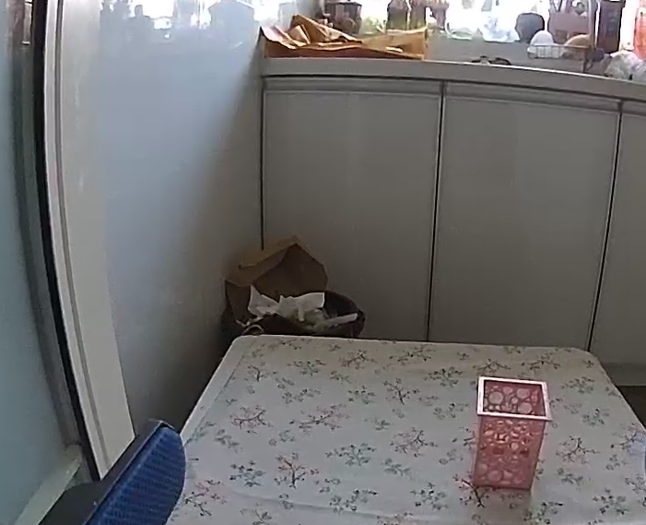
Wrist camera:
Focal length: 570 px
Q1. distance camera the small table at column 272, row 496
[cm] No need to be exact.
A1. Approx. 56 centimeters

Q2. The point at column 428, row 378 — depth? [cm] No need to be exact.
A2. Approx. 80 centimeters

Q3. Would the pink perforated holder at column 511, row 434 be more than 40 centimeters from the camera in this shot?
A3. Yes

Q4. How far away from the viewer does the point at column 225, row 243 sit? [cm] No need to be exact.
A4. Approx. 110 centimeters

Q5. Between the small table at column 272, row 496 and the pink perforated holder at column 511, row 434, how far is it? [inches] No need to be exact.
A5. Approx. 10 inches

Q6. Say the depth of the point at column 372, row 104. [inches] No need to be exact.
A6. Approx. 47 inches

